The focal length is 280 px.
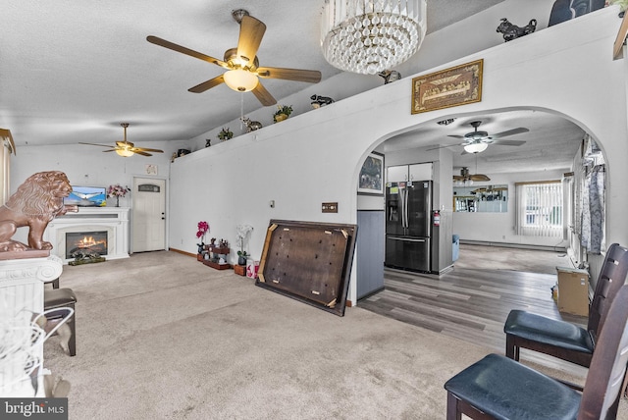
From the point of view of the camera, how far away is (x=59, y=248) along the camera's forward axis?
6422mm

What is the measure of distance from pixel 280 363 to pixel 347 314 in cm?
130

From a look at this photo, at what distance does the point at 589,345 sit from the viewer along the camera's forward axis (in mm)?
1618

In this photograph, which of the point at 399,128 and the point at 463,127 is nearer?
the point at 399,128

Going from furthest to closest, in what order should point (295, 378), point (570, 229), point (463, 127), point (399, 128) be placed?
1. point (570, 229)
2. point (463, 127)
3. point (399, 128)
4. point (295, 378)

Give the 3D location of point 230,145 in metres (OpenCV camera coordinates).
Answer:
(-1.78, -1.36, 5.93)

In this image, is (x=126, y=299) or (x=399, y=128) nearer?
(x=399, y=128)

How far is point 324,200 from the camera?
407cm

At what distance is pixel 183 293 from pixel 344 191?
9.22 ft

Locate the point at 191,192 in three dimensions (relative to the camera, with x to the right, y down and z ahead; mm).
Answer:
(-3205, -450, 7324)

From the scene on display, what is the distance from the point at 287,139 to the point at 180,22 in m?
2.20

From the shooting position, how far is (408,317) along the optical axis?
3.38 m

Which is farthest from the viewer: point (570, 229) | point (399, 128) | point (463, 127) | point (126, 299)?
point (570, 229)

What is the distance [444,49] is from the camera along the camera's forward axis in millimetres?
3303

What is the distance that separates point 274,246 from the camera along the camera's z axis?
4617 millimetres

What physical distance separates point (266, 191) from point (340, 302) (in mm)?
2478

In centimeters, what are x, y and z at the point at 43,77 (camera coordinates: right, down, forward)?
(-311, -153, 321)

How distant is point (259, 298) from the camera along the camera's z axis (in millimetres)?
3945

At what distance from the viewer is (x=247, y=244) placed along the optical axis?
5496 mm

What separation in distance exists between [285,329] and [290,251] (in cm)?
147

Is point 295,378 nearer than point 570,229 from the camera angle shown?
Yes

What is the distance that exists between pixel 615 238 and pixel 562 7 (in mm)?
1996

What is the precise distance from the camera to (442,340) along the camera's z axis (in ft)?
9.02
